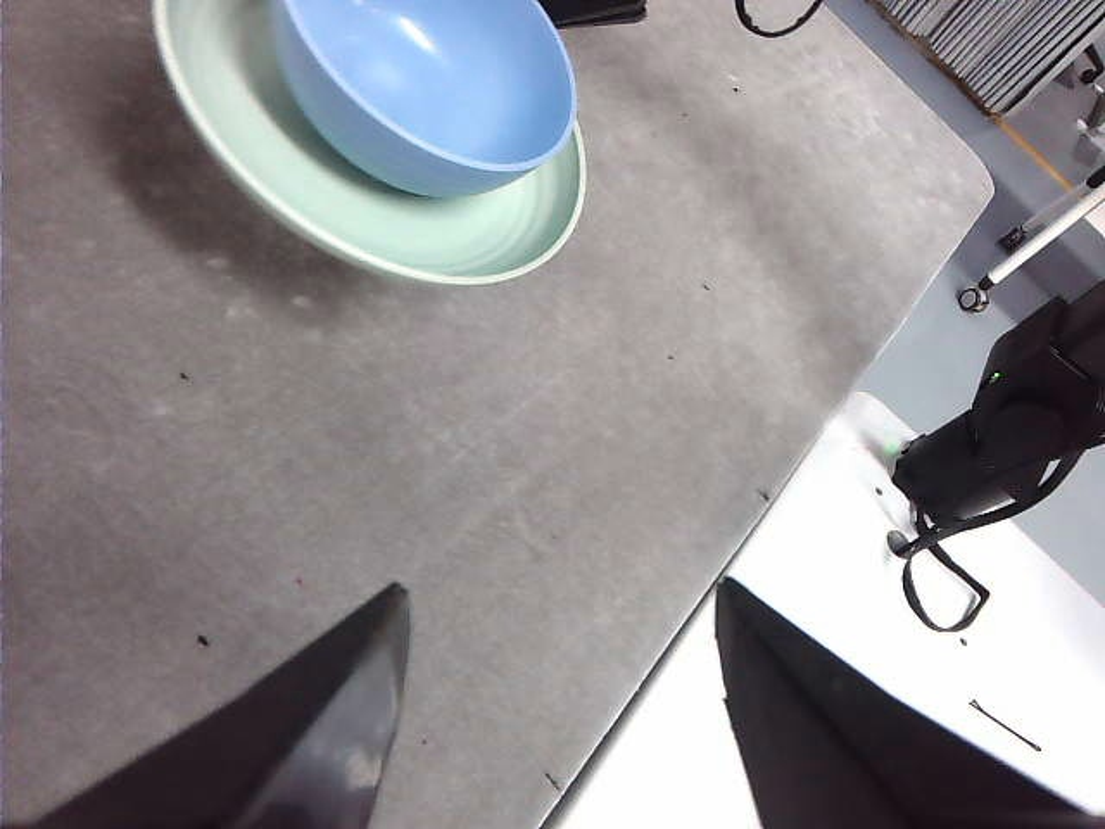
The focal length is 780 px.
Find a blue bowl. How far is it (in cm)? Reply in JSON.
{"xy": [446, 95], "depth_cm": 44.1}
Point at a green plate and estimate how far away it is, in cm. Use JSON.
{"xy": [489, 237], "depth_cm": 42.7}
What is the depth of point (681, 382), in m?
0.501
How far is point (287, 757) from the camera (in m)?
0.080
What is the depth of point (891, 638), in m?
0.471
